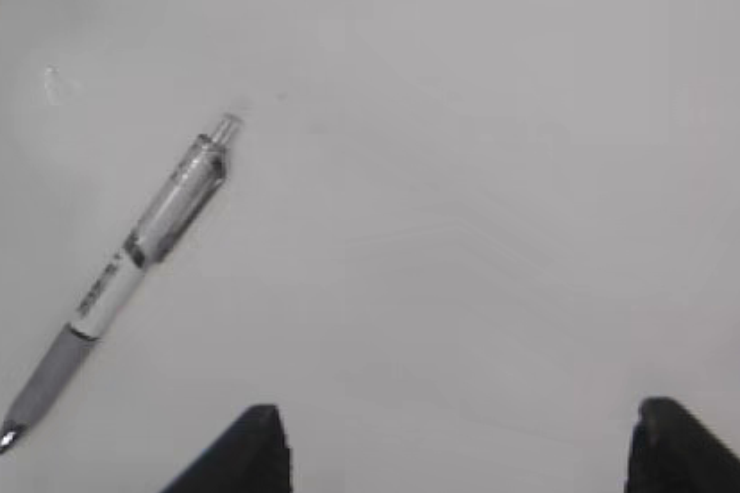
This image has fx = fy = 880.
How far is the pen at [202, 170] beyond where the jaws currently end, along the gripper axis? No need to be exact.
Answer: 20 centimeters
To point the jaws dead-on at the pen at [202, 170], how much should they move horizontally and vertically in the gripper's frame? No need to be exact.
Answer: 9 centimeters to the left, then 3 centimeters down
